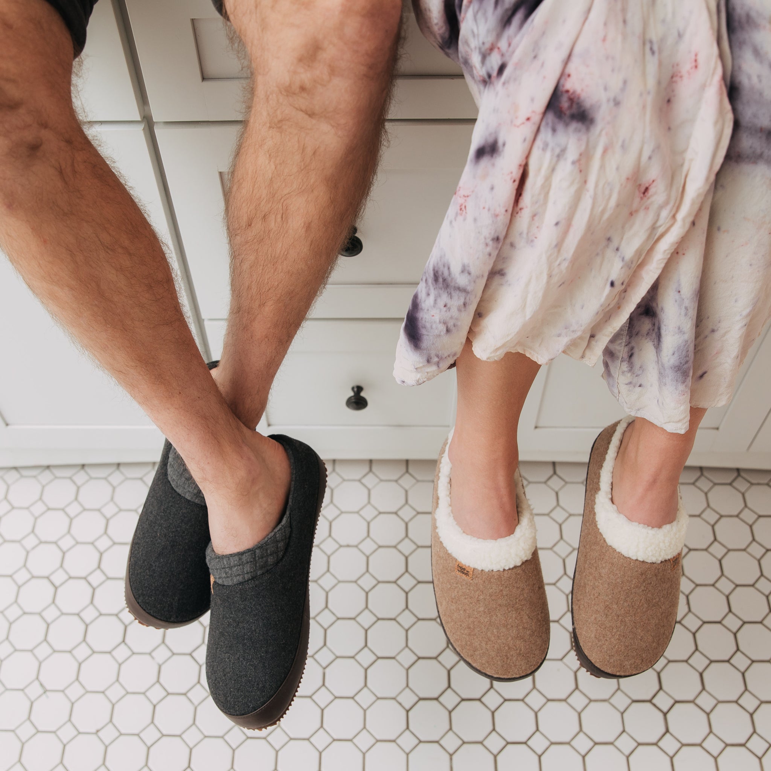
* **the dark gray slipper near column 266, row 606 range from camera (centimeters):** 82
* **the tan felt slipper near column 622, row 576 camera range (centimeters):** 87
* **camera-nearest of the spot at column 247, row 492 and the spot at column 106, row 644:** spot at column 247, row 492
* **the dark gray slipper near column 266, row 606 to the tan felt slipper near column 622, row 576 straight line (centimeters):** 33
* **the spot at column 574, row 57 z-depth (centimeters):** 62
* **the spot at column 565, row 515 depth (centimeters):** 119
